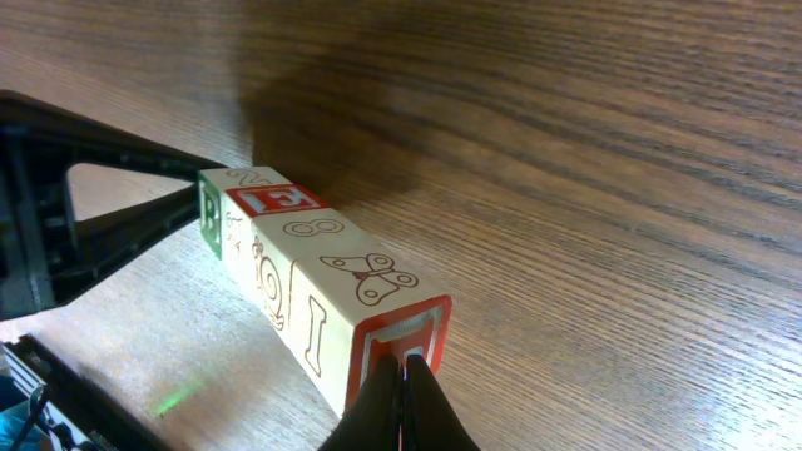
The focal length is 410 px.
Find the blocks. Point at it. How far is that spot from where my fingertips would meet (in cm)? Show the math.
Where the fingertips would meet: at (396, 373), depth ≈ 9.5 cm
Blocks: at (328, 282), depth ≈ 9.8 cm
Forward = object depth - fingertip depth = 9.8 - 9.5 = 0.3 cm
Right of the fingertips ≈ -1.6 cm
Down from the fingertips ≈ -2.1 cm
Total distance = sqrt(forward^2 + right^2 + down^2) = sqrt(0.3^2 + (-1.6)^2 + (-2.1)^2) = 2.7 cm
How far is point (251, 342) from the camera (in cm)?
23.2
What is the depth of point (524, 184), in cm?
13.1
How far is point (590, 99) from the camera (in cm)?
11.6
